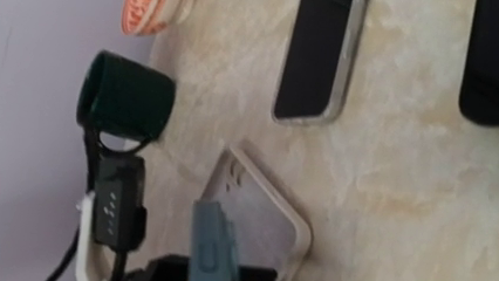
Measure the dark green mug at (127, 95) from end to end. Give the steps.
Actual span ≈ 8.2 cm
Edges: (115, 135), (138, 64)
Apparent span = √((138 - 115)² + (135 - 64)²) = 75 px
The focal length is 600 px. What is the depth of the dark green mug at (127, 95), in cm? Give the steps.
Distance from the camera = focal length · actual span / apparent span = 600 · 8.2 / 75 = 65.6 cm
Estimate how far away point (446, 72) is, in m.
0.309
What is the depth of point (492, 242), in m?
0.261
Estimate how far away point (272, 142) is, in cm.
45.2
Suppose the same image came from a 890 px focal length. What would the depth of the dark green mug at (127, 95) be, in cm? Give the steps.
Distance from the camera = focal length · actual span / apparent span = 890 · 8.2 / 75 = 97.3 cm
